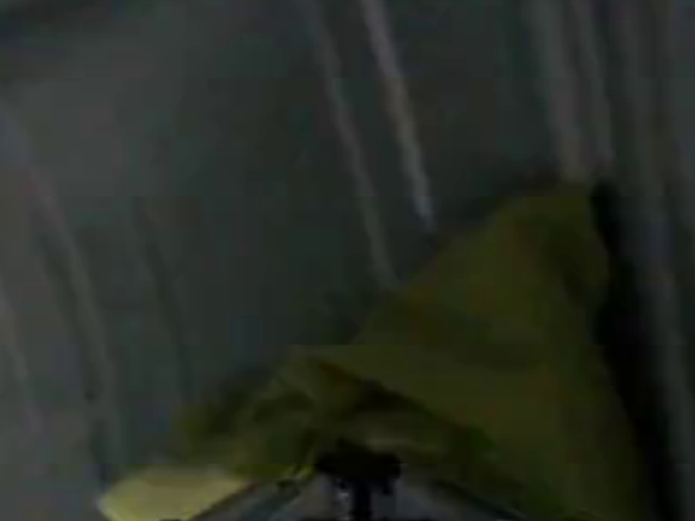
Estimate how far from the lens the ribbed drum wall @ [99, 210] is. Roughly 17.3 centimetres.
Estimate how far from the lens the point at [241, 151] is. Roughly 16.4 centimetres.
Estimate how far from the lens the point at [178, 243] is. Roughly 17.1 centimetres.
